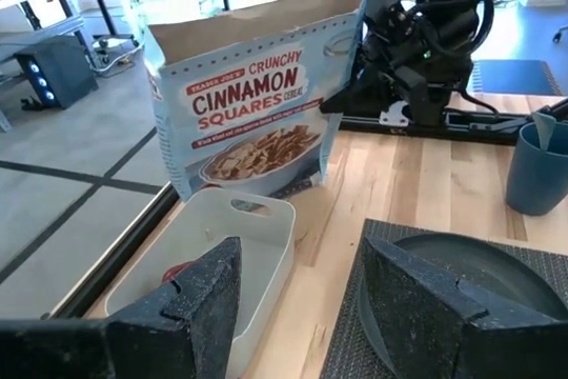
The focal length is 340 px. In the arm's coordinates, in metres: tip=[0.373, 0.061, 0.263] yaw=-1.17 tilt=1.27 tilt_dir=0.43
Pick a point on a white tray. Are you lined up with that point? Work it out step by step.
White tray: pixel (209, 220)
Where the gripper would land if it went straight down: below the picture
Offset right in the picture ≈ -0.116 m
Offset up in the picture ≈ 0.273 m
Picture right, in the arm's axes = (cos(yaw), sin(yaw)) = (cos(-1.17), sin(-1.17)) = (0.390, -0.921)
Picture up, in the arm's axes = (-sin(yaw), cos(yaw)) = (0.921, 0.390)
Move = offset right × picture right + offset up × picture up = -0.116 × (0.390, -0.921) + 0.273 × (0.921, 0.390) = (0.206, 0.213) m
New position = tip + move = (0.373, 0.061) + (0.206, 0.213) = (0.579, 0.274) m
Length of the move = √(0.206² + 0.213²) = 0.296 m
Lined up (within 0.02 m)? 0.296 ≥ 0.02, so no
